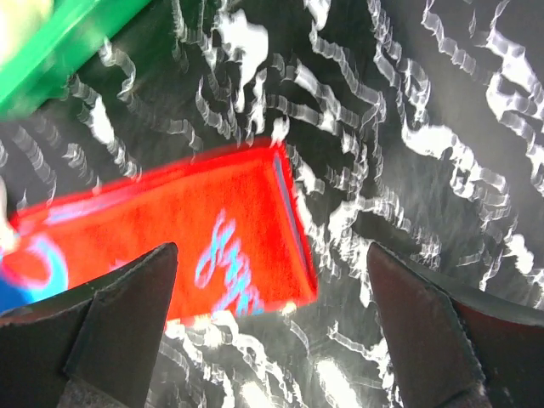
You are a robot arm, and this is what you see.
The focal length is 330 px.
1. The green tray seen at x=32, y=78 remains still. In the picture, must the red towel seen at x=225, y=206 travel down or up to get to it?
up
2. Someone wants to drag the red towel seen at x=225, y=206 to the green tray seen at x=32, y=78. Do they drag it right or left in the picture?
left
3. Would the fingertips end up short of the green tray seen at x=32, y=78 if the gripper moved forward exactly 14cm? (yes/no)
no
